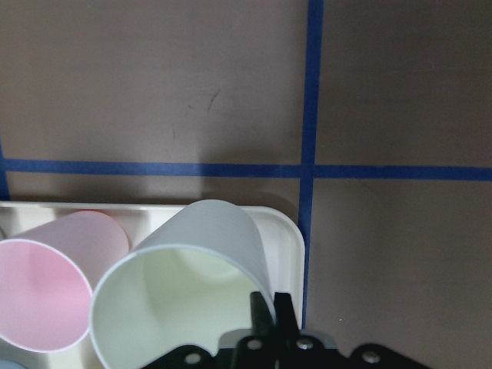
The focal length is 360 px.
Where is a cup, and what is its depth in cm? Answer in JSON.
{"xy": [54, 264], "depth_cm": 27.1}
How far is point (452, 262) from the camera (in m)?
0.279
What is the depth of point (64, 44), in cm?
25.2
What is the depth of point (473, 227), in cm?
27.0
